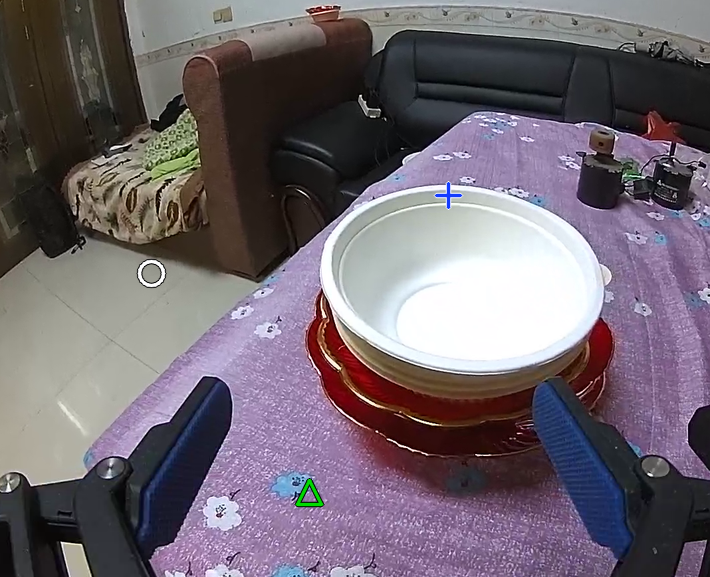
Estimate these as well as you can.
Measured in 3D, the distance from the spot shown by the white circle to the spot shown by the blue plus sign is 1859 millimeters.
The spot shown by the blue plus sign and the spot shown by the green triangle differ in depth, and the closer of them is the spot shown by the green triangle.
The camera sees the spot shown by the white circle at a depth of 1800 millimeters.
